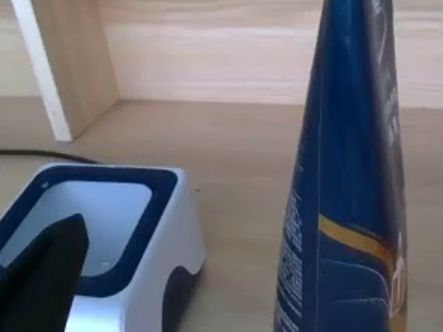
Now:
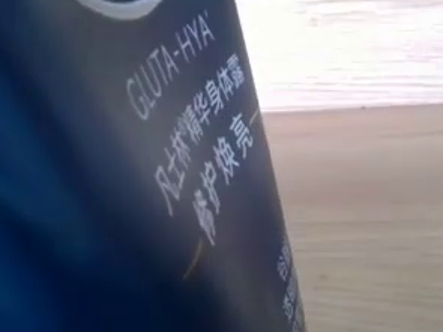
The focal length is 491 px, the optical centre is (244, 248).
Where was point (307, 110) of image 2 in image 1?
hidden
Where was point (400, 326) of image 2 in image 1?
[442, 268]
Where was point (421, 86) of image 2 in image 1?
out of view
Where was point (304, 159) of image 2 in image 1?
hidden
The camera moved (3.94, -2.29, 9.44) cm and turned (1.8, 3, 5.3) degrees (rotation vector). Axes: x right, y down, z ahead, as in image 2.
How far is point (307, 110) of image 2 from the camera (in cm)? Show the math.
In image 1: hidden, so can't triangulate
Depth ≈ 37.7 cm
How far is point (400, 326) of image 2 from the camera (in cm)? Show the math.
In image 1: (442, 268)
Lens distortion: small
With the camera's turn undone = (442, 268) rotated by (-1.8, -3, -5.3) degrees = (415, 266)
Disparity in y = 266 - 326 = -60 px
Pixels from centre = 266 - 248 = 18 px
Depth = (focal length × move down - pixels from centre × move ahead) / disparity = (491 × (-2.29) - 18 × 9.44) / (-60) = (-1124.39 - 169.92) / (-60) = -1294.31 / (-60) = 21.6 cm
